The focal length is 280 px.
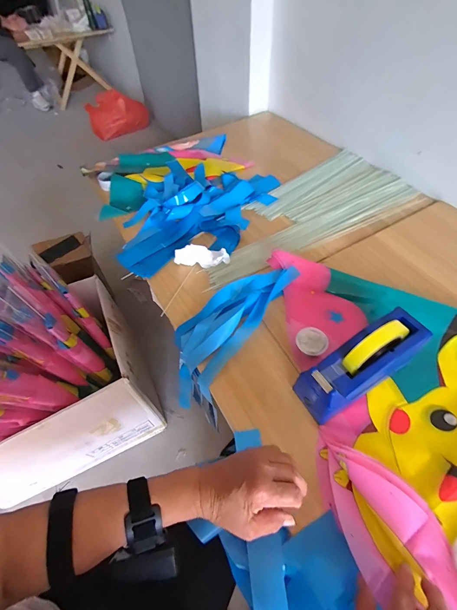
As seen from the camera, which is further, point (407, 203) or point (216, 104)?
point (216, 104)

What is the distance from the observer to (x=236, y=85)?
1551 millimetres

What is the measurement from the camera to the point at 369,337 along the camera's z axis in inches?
15.37

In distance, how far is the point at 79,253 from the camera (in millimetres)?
1141

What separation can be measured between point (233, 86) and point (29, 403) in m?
1.761

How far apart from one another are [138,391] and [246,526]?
45.7 centimetres

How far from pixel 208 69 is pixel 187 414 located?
1.698 meters

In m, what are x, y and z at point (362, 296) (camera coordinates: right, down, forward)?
(0.264, -0.017, 0.561)

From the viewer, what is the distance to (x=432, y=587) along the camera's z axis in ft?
1.033

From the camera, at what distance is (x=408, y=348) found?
0.408 meters

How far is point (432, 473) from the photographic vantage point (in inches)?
15.38

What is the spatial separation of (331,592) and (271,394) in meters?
0.231

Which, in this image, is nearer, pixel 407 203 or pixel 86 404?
pixel 86 404

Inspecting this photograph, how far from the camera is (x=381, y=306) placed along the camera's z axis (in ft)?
1.795

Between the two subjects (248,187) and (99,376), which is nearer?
(99,376)

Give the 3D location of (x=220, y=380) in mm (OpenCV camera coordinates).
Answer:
(-14, 127, 482)

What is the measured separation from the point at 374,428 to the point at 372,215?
0.556 meters

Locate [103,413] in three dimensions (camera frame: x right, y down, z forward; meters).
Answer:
(-0.289, 0.251, 0.660)

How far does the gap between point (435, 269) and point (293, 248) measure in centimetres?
33.0

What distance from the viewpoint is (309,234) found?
2.357 feet

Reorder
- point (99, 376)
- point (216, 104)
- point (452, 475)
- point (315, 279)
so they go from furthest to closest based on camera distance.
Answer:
point (216, 104) > point (99, 376) > point (315, 279) > point (452, 475)

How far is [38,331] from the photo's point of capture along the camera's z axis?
0.564m

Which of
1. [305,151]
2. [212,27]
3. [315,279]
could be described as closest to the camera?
[315,279]
